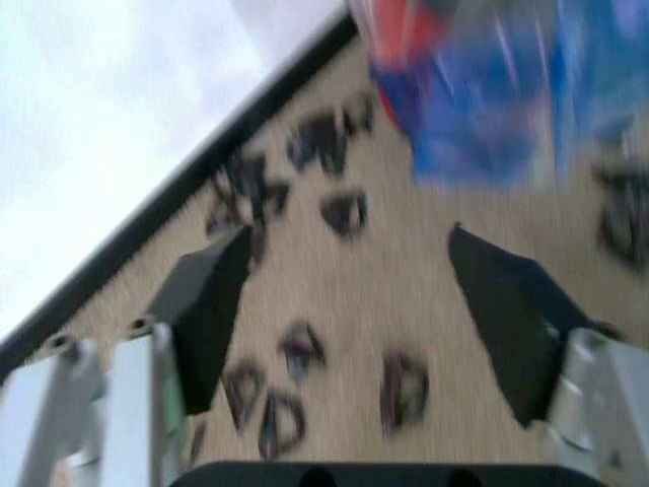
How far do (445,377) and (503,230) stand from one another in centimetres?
15.2

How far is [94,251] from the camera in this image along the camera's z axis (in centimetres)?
49.7

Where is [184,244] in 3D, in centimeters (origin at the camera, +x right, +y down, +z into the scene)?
(-21.9, -0.1, 51.5)

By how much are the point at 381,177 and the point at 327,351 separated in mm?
195

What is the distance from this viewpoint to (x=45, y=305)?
1.643 feet

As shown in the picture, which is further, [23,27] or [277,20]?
[277,20]

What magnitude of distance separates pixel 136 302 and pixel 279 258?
0.236 m

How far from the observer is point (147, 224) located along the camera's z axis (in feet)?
1.706

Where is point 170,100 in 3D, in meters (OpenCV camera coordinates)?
(-0.204, -0.144, 0.437)

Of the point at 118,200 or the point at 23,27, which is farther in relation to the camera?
the point at 118,200

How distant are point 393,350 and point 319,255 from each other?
136 mm

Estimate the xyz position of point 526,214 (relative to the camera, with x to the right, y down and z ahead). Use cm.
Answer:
(24.7, -2.8, 40.0)

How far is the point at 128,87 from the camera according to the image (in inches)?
15.67

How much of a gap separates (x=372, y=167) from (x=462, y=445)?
283 millimetres

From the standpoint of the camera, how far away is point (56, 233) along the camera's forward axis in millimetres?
447

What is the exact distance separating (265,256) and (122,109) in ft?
0.746

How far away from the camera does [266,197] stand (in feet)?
1.650

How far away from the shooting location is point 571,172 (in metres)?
0.396

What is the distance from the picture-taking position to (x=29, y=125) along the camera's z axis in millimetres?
363

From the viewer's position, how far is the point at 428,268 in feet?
1.349

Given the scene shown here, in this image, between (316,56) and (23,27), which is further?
(316,56)
